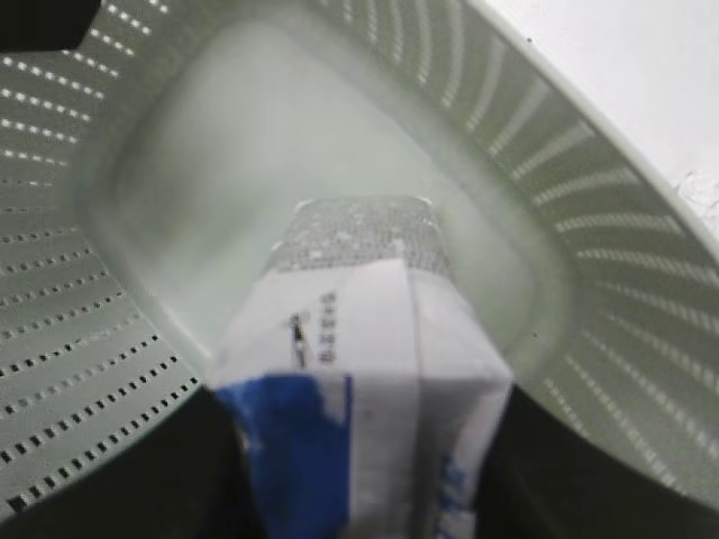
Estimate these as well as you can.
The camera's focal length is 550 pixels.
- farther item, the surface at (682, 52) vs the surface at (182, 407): surface at (682, 52)
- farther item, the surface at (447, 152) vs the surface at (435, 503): surface at (447, 152)
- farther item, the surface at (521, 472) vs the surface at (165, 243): surface at (165, 243)
